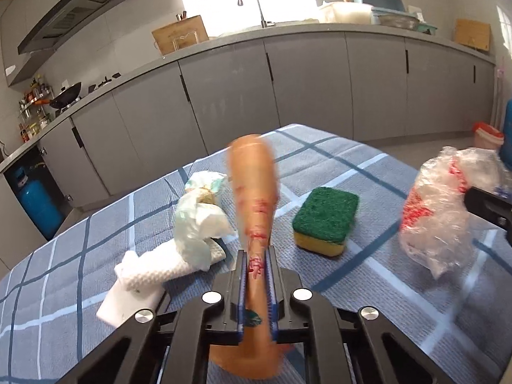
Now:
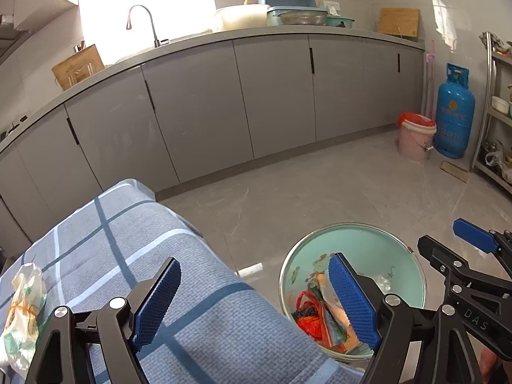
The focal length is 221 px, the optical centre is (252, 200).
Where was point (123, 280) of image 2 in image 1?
[366, 177]
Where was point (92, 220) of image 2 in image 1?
[287, 143]
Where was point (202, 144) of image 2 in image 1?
[311, 121]
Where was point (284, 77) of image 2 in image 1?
[385, 73]
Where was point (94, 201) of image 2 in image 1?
[276, 132]
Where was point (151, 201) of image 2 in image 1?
[343, 138]
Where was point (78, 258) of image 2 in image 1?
[293, 166]
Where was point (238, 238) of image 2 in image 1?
hidden
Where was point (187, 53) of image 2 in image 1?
[306, 36]
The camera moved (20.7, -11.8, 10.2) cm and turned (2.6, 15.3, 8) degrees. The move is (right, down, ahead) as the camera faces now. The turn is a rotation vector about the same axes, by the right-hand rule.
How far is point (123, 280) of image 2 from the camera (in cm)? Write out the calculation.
Match in image 1: (366, 177)
Lens distortion: too large to triangulate
Estimated depth ≈ 19.3 cm
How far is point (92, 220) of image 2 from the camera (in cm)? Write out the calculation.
Match in image 1: (287, 143)
Lens distortion: too large to triangulate
Estimated depth ≈ 28.7 cm
